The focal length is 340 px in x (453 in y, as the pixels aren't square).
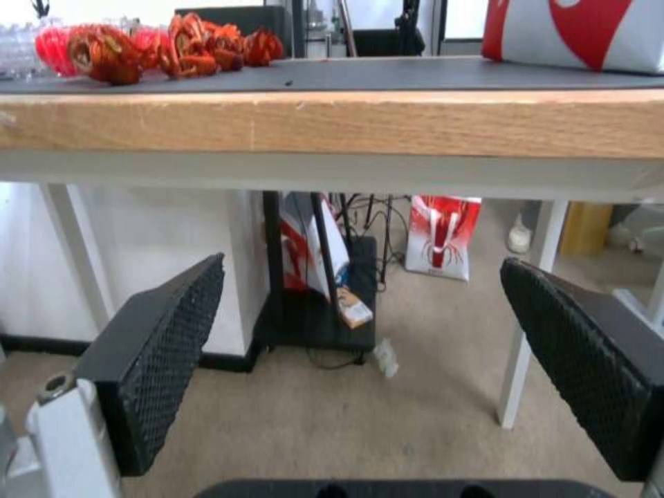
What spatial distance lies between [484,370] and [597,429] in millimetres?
1190

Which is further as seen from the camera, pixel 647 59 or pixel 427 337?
pixel 427 337

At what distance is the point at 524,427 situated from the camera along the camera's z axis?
3.231 ft

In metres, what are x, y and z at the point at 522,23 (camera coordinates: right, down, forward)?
(0.203, -0.183, 0.352)

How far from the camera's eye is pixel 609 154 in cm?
16.5

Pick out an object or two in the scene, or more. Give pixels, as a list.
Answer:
- shells (173, 45)

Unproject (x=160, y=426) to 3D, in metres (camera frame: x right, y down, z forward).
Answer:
(-0.042, 0.032, 0.082)

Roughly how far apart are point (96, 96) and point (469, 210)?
1.462m

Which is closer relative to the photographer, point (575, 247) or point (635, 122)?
point (635, 122)

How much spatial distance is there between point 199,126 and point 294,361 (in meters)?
1.043

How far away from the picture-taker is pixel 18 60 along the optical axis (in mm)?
274

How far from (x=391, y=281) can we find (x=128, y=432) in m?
1.511

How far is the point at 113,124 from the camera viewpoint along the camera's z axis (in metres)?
0.200

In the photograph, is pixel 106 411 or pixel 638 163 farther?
pixel 638 163

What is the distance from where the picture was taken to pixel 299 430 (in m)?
0.980

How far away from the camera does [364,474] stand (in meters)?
0.886

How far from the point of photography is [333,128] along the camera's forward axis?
0.597ft

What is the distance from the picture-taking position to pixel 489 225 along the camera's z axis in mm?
1962
